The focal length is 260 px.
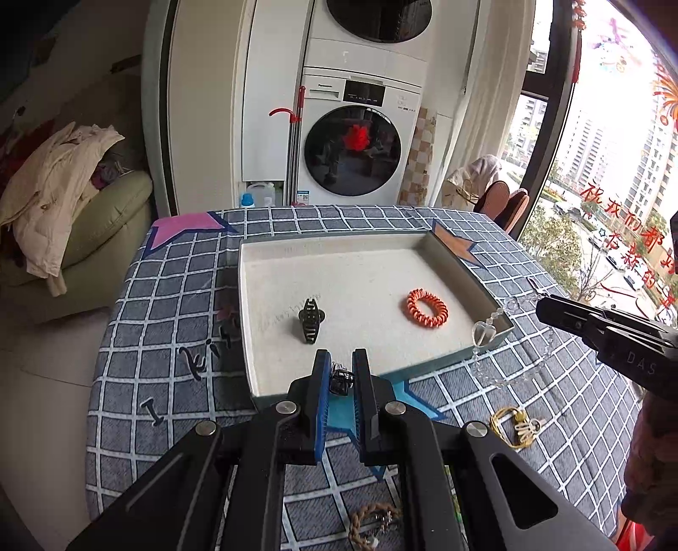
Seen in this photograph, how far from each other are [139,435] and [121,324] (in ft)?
0.466

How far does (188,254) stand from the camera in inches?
13.33

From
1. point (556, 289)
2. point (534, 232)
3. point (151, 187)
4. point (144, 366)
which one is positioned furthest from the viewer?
point (534, 232)

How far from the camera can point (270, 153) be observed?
3.755 ft

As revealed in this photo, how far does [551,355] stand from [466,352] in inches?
7.03

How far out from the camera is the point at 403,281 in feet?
1.141

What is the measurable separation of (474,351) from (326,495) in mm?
204

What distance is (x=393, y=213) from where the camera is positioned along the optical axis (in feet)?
1.656

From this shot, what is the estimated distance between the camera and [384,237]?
38.3 centimetres

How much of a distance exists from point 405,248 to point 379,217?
11.2 cm

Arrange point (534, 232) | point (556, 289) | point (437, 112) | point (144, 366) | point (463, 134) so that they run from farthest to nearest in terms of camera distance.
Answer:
point (534, 232)
point (437, 112)
point (463, 134)
point (556, 289)
point (144, 366)

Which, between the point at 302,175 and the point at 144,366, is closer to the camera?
the point at 144,366

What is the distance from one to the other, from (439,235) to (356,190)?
0.973 meters

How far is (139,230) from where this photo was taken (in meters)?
0.739

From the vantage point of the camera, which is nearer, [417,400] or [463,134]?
[417,400]

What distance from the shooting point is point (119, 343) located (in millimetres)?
211

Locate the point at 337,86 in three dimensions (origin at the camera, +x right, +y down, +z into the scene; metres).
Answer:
(-0.022, -0.935, 0.935)

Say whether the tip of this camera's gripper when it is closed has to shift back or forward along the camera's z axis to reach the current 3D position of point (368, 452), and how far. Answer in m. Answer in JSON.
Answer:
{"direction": "back", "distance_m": 0.068}

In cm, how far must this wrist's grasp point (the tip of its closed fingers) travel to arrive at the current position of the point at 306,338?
12.8

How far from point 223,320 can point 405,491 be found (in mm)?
259

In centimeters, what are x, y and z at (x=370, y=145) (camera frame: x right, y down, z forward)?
(14.7, -73.1, 117.3)

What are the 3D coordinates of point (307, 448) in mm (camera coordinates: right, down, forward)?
(-10, 43, 62)

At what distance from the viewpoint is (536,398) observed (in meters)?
0.229

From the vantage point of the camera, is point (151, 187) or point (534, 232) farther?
point (534, 232)

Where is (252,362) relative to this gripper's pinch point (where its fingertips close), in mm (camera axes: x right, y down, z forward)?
(-82, 32, 95)

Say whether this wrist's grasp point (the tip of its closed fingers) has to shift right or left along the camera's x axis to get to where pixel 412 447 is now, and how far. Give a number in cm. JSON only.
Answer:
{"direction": "right", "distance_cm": 1.8}

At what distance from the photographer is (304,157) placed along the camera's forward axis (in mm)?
1156
